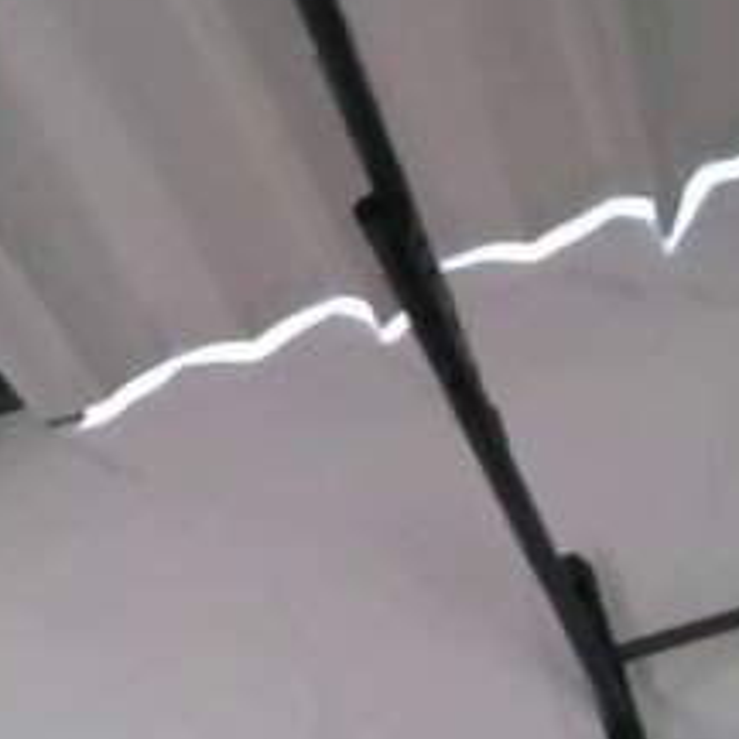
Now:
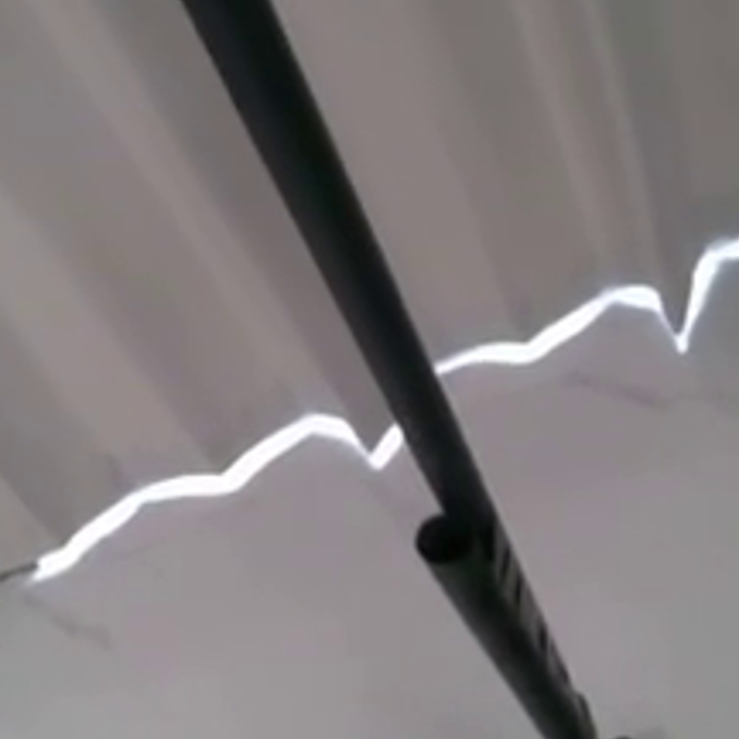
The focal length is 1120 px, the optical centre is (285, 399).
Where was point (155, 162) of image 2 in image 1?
[213, 44]
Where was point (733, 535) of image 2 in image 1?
[693, 405]
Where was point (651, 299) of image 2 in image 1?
[646, 209]
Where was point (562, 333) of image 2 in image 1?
[565, 237]
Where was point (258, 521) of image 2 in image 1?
[282, 384]
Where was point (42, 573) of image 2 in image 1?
[89, 421]
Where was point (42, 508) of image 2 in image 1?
[96, 363]
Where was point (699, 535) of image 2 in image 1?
[663, 404]
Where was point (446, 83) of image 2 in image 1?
out of view
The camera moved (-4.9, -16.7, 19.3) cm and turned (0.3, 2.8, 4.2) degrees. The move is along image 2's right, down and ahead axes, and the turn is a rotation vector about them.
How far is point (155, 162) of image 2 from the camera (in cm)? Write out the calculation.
In image 1: (213, 44)
Lens distortion: small
With the camera's turn undone = (213, 44) rotated by (-0.3, -2.8, -4.2) degrees = (132, 57)
Parallax in y = 57 - 162 = -105 px
Pixels from centre = 57 - 399 = -342 px
Depth = (focal length · move down - pixels from centre · move ahead) / parallax = (1120 · (-16.7) - (-342) · 19.3) / (-105) = (-18704 - (-6600.6)) / (-105) = -12103.4 / (-105) = 115.3 cm
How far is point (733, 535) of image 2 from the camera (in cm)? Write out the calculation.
In image 1: (693, 405)
Lens distortion: small
With the camera's turn undone = (693, 405) rotated by (-0.3, -2.8, -4.2) degrees = (632, 383)
Parallax in y = 383 - 535 = -152 px
Pixels from centre = 383 - 399 = -16 px
Depth = (focal length · move down - pixels from centre · move ahead) / parallax = (1120 · (-16.7) - (-16) · 19.3) / (-152) = (-18704 - (-308.8)) / (-152) = -18395.2 / (-152) = 121.0 cm
